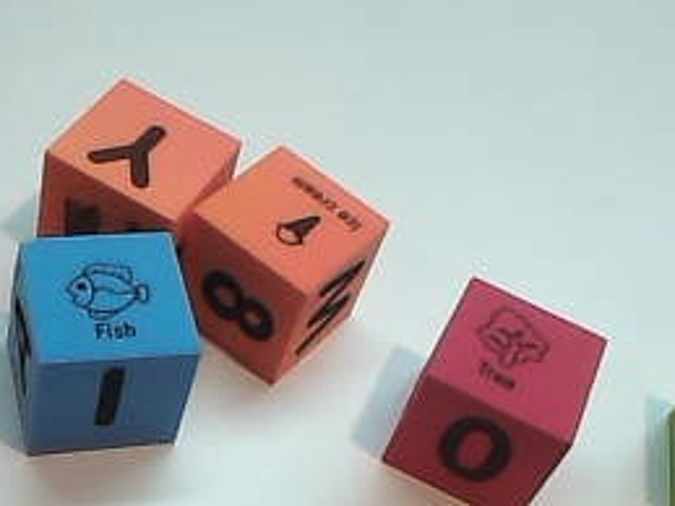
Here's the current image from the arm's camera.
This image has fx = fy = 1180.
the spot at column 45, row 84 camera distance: 494 mm
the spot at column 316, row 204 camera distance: 411 mm
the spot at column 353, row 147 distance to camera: 518 mm
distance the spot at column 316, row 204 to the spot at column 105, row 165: 73 mm
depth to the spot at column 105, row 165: 397 mm
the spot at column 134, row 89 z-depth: 427 mm
